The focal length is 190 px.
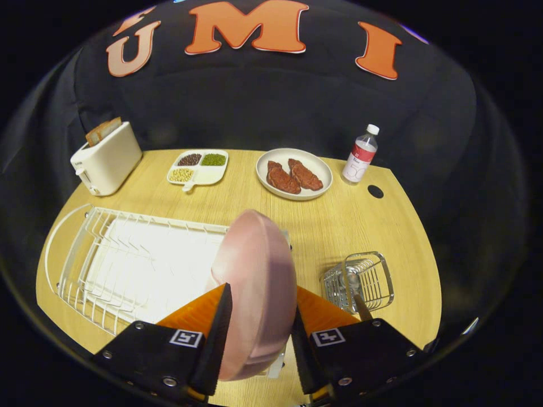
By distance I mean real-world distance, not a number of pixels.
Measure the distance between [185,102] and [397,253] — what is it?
0.76 m

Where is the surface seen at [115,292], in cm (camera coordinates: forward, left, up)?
(20.9, 28.7, -18.9)

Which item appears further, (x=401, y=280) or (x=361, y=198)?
(x=361, y=198)

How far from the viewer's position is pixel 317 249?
1.068 ft

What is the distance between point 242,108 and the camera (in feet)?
1.60

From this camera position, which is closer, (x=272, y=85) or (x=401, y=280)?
(x=401, y=280)

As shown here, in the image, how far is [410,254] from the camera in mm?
325

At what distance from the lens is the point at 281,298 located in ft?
0.28

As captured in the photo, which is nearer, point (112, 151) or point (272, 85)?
point (112, 151)

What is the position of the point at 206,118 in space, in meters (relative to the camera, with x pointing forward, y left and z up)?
(0.519, 0.206, 0.322)

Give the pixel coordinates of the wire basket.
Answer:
(362, 280)

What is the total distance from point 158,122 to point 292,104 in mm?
474

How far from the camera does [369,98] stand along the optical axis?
41.1 centimetres

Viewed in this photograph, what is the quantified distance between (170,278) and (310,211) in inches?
12.27

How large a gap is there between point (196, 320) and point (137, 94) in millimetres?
766

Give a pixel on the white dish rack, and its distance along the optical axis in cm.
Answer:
[116,265], 24.3 cm

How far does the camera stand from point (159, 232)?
1.001ft

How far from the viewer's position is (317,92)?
0.43 meters

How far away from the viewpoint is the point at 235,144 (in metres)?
0.60

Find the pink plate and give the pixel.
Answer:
(254, 282)
